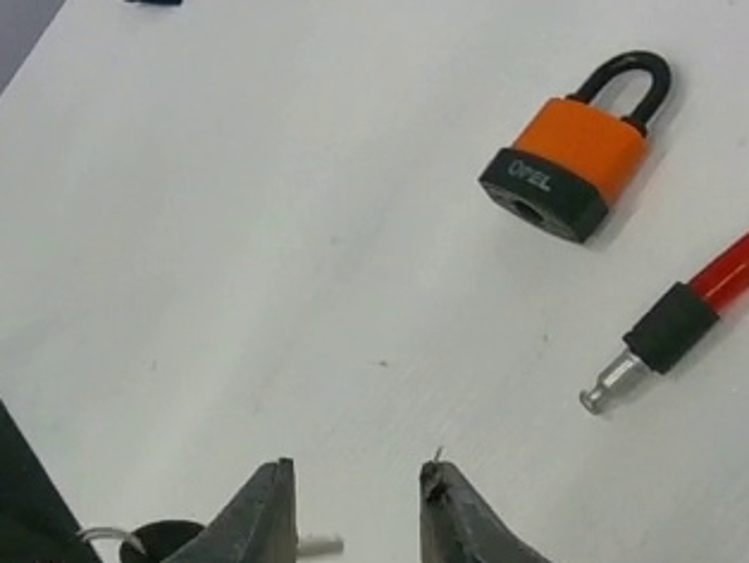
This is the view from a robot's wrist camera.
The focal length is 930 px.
Tell me the actual length of the small padlock. [meters] Return JSON.
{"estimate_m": 0.073}

Range to the small padlock? [meters] Return JSON.
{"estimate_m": 0.312}

